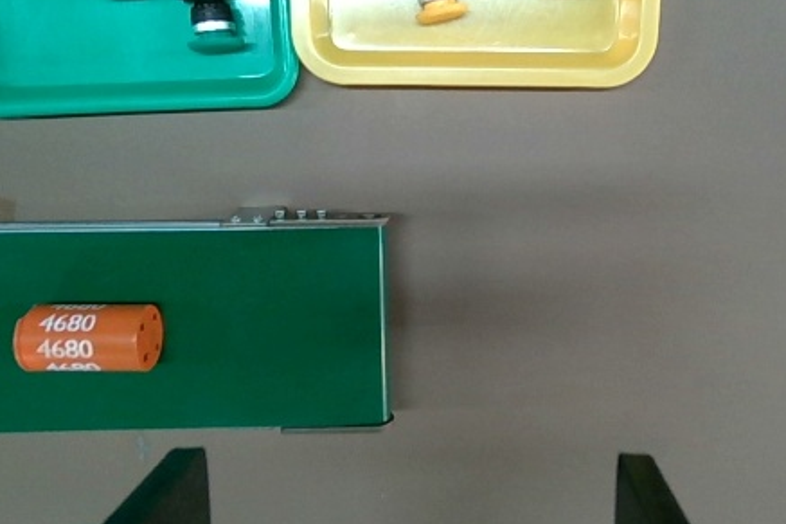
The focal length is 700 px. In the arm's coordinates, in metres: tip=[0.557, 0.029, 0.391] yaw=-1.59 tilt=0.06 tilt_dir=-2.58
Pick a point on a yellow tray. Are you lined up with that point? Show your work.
Yellow tray: pixel (477, 53)
Spot straight below the gripper: (428, 208)
Offset right in the picture ≈ 0.040 m
Offset up in the picture ≈ 0.120 m
Picture right, in the arm's axes = (cos(yaw), sin(yaw)) = (cos(-1.59), sin(-1.59)) = (-0.019, -1.000)
Picture up, in the arm's axes = (-sin(yaw), cos(yaw)) = (1.000, -0.019)
Move = offset right · picture right + offset up · picture up = 0.040 · (-0.019, -1.000) + 0.120 · (1.000, -0.019) = (0.119, -0.042) m
Target = tip + move = (0.557, 0.029) + (0.119, -0.042) = (0.676, -0.013) m
Length of the move = √(0.119² + (-0.042)²) = 0.126 m
Lined up (within 0.02 m)? 0.126 ≥ 0.02, so no
